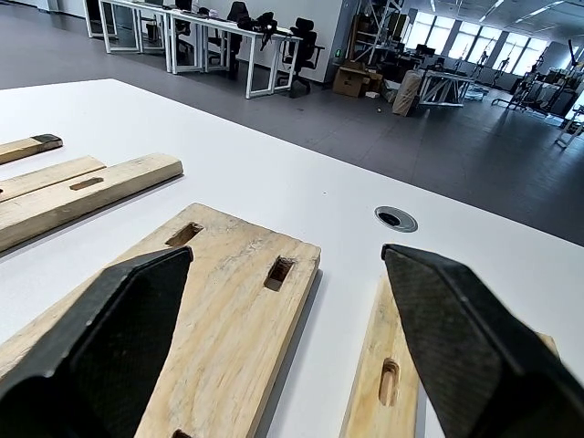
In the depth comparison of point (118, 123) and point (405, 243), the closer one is point (405, 243).
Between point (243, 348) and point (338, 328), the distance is 8.6cm.
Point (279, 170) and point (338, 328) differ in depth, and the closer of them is point (338, 328).
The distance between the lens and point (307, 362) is 19.2cm.
